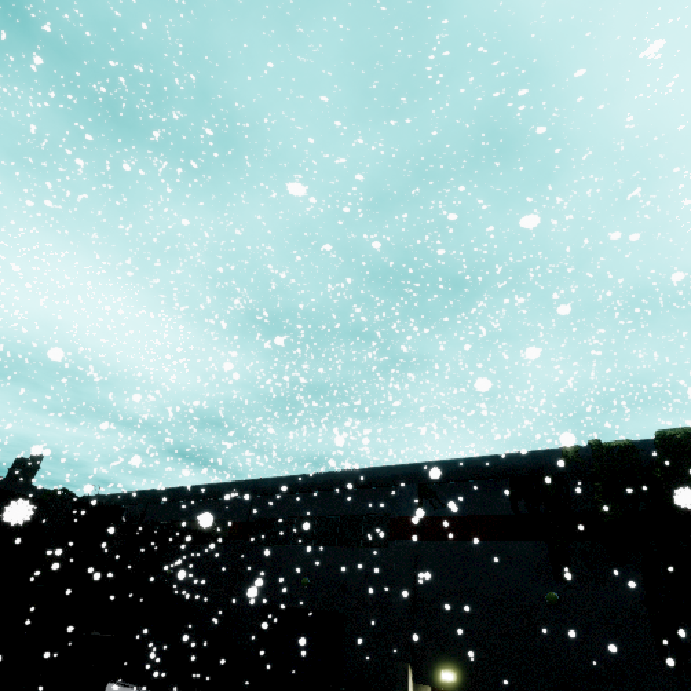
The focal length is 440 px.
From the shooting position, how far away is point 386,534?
66.5 feet

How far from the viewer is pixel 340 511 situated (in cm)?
2226

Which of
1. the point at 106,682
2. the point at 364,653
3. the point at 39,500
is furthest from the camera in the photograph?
the point at 39,500

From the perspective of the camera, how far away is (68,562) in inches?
798

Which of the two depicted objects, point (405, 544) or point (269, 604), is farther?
point (269, 604)

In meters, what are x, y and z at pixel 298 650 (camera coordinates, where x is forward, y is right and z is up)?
(20.17, -2.16, -14.13)

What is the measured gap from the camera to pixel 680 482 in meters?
14.5

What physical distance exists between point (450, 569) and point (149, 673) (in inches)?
752

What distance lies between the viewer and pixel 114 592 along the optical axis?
29222 mm

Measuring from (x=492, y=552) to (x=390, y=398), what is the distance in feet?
27.6

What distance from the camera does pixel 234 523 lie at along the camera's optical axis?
25.9 metres

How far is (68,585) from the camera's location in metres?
19.7

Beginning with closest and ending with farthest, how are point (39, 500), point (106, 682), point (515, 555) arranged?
point (515, 555), point (106, 682), point (39, 500)

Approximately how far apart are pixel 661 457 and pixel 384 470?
11516 millimetres

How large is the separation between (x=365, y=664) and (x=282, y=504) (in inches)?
360

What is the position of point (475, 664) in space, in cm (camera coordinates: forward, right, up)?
(1555, 471, -1155)

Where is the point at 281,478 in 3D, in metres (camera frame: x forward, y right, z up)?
(25.54, -3.66, -7.79)

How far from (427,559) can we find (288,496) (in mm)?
9254

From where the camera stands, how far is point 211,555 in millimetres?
26028

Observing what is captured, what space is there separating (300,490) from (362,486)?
162 inches

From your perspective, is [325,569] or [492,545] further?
[325,569]

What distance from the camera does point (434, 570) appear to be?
711 inches

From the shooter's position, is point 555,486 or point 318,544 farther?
point 318,544
